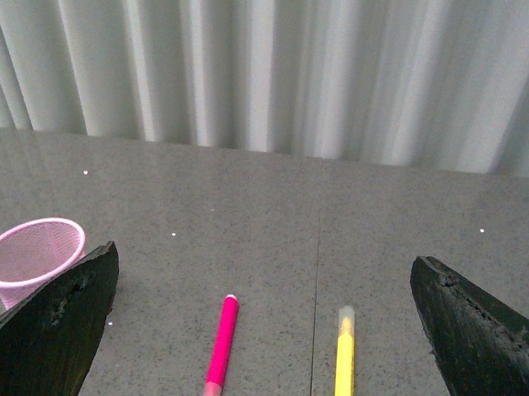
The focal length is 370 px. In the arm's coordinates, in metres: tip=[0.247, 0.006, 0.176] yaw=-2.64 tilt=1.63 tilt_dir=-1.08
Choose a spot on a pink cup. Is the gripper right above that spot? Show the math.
Pink cup: pixel (31, 251)
Going straight down, the gripper lands: below the image
Error right in the image ≈ -0.218 m
Error up in the image ≈ 0.212 m
Image right, in the arm's axes = (cos(yaw), sin(yaw)) = (cos(-2.64), sin(-2.64)) = (-0.877, -0.481)
Image up, in the arm's axes = (-sin(yaw), cos(yaw)) = (0.481, -0.877)
Move = error right × image right + error up × image up = -0.218 × (-0.877, -0.481) + 0.212 × (0.481, -0.877) = (0.293, -0.081) m
Goal = tip + move = (0.247, 0.006) + (0.293, -0.081) = (0.540, -0.075) m
Length of the move = √(0.293² + (-0.081)²) = 0.304 m
Lined up (within 0.02 m)? 0.304 ≥ 0.02, so no
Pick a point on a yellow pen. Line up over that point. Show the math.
Yellow pen: pixel (345, 359)
Going straight down, the gripper lands: below the image
Error right in the image ≈ 0.081 m
Error up in the image ≈ 0.136 m
Image right, in the arm's axes = (cos(yaw), sin(yaw)) = (cos(-2.64), sin(-2.64)) = (-0.877, -0.481)
Image up, in the arm's axes = (-sin(yaw), cos(yaw)) = (0.481, -0.877)
Move = error right × image right + error up × image up = 0.081 × (-0.877, -0.481) + 0.136 × (0.481, -0.877) = (-0.006, -0.158) m
Goal = tip + move = (0.247, 0.006) + (-0.006, -0.158) = (0.241, -0.152) m
Length of the move = √((-0.006)² + (-0.158)²) = 0.158 m
Lined up before moving (within 0.02 m)? 0.158 ≥ 0.02, so no
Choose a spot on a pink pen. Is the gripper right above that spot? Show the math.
Pink pen: pixel (222, 342)
Going straight down, the gripper lands: below the image
Error right in the image ≈ -0.028 m
Error up in the image ≈ 0.157 m
Image right, in the arm's axes = (cos(yaw), sin(yaw)) = (cos(-2.64), sin(-2.64)) = (-0.877, -0.481)
Image up, in the arm's axes = (-sin(yaw), cos(yaw)) = (0.481, -0.877)
Move = error right × image right + error up × image up = -0.028 × (-0.877, -0.481) + 0.157 × (0.481, -0.877) = (0.100, -0.124) m
Goal = tip + move = (0.247, 0.006) + (0.100, -0.124) = (0.347, -0.118) m
Length of the move = √(0.100² + (-0.124)²) = 0.159 m
Lined up (within 0.02 m)? 0.159 ≥ 0.02, so no
